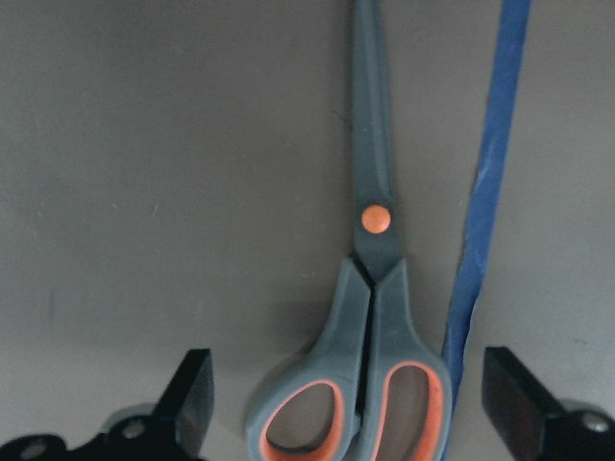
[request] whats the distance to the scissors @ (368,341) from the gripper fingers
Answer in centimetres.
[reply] Roughly 2.0 cm.
